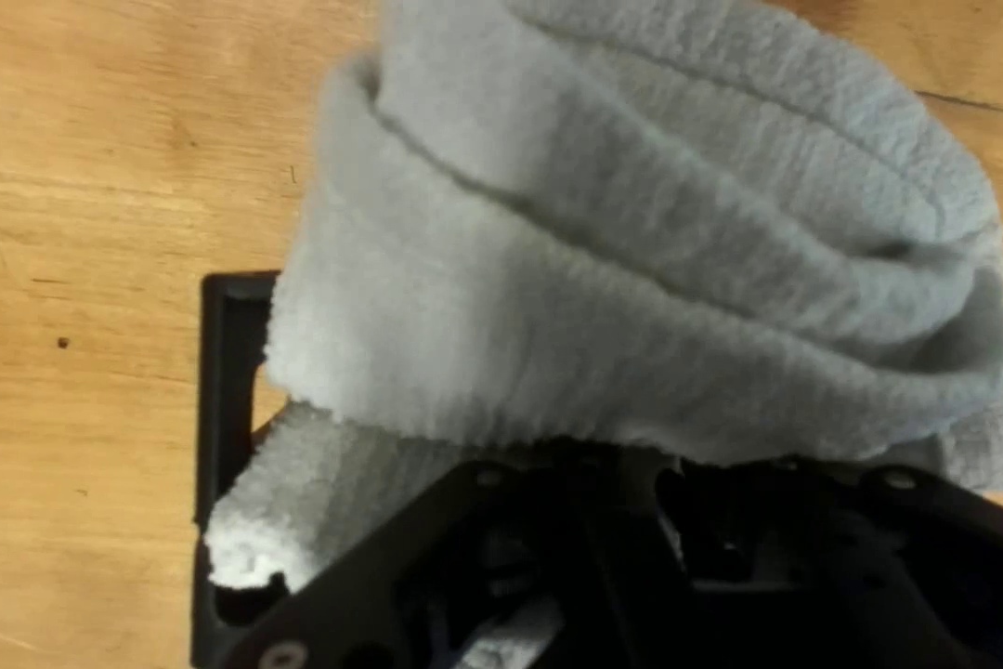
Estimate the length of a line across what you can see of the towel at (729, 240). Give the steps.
Physical size ≈ 15.5 cm
Edges: (273, 304), (995, 203)
Apparent size = sqrt((995 - 273)^2 + (304 - 203)^2) = 729 px
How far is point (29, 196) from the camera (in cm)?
24.5
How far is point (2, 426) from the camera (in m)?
0.273
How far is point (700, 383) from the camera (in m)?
0.127
